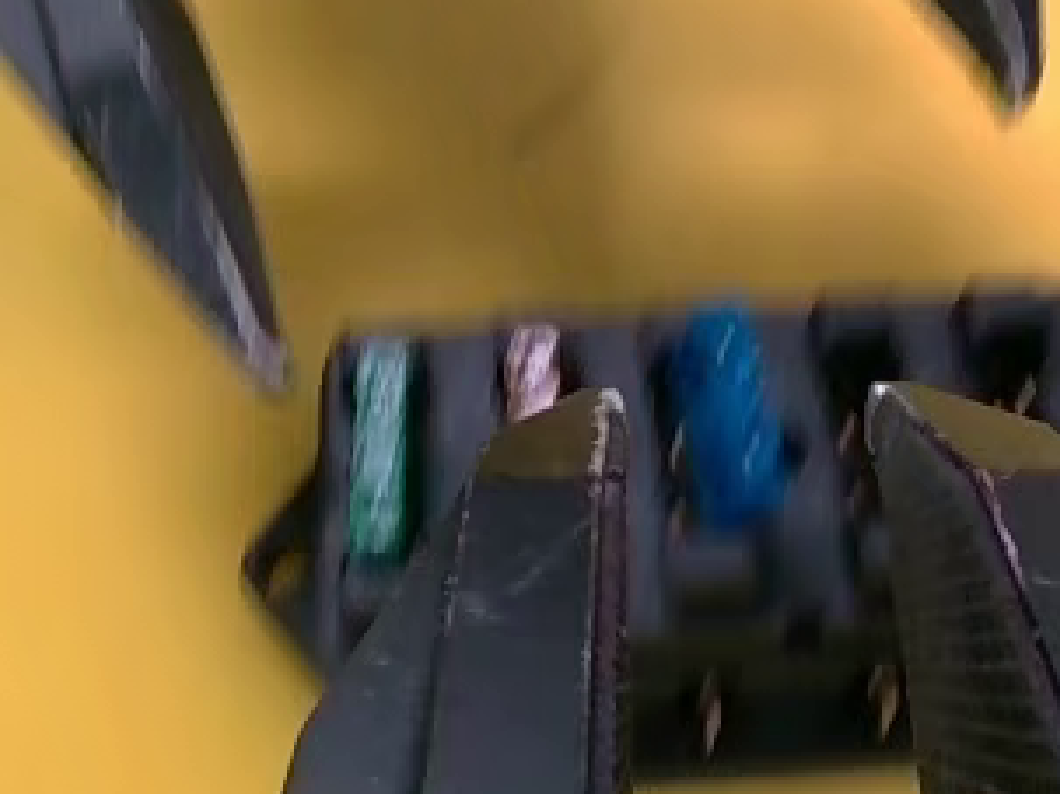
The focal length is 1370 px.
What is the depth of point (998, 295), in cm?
14.1
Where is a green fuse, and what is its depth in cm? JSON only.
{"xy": [386, 362], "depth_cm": 13.4}
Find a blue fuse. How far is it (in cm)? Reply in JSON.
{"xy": [736, 466], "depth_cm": 12.7}
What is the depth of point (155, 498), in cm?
15.9
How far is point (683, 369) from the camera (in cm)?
13.5
